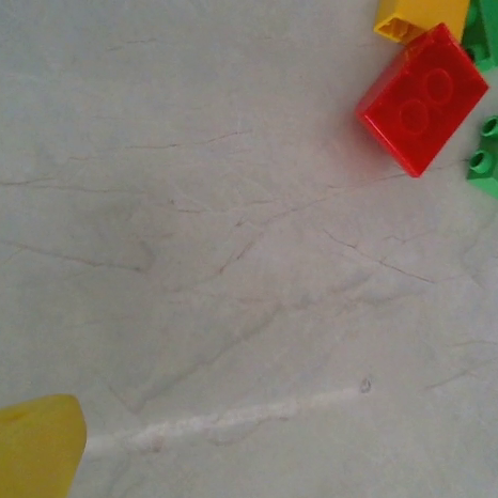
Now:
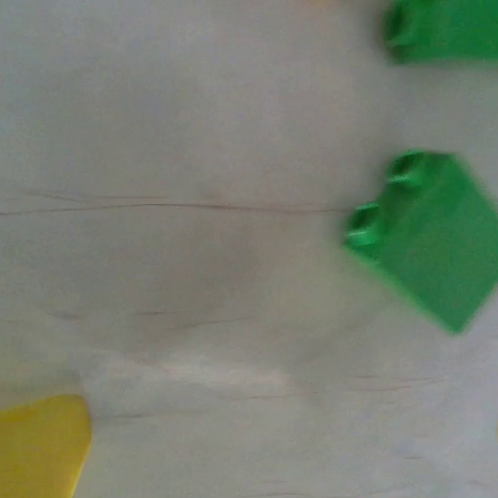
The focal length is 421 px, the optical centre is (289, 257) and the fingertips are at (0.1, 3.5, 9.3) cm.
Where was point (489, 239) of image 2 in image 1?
out of view
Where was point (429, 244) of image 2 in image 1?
out of view
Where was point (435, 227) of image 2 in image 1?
out of view
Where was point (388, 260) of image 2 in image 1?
out of view
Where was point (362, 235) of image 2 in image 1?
[480, 167]
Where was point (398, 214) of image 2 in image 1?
[495, 151]
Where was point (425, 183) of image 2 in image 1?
out of view
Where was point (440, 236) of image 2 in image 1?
out of view
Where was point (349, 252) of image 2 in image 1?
[473, 181]
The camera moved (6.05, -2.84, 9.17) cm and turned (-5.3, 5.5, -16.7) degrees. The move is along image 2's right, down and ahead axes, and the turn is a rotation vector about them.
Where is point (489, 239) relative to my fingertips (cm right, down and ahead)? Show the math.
Same point in image 1: out of view, so can't triangulate
Estimated depth ≈ 9.9 cm
Right of the camera = (x - centre x) * depth / focal length = (489 - 289) * 9.9 / 421 = 4.7 cm
Down from the camera = (y - centre y) * depth / focal length = (239 - 257) * 9.9 / 421 = -0.4 cm
From the fingertips = (right, down, depth) - fingertips = (4.7, -0.4, 9.9) - (0.1, 3.5, 9.3) = (4.6, -3.9, 0.6) cm
Between the fingers? no
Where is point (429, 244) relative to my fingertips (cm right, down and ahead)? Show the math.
Same point in image 1: out of view, so can't triangulate
Estimated depth ≈ 9.4 cm
Right of the camera = (x - centre x) * depth / focal length = (429 - 289) * 9.4 / 421 = 3.1 cm
Down from the camera = (y - centre y) * depth / focal length = (244 - 257) * 9.4 / 421 = -0.3 cm
From the fingertips = (right, down, depth) - fingertips = (3.1, -0.3, 9.4) - (0.1, 3.5, 9.3) = (3.0, -3.8, 0.1) cm
Between the fingers? no
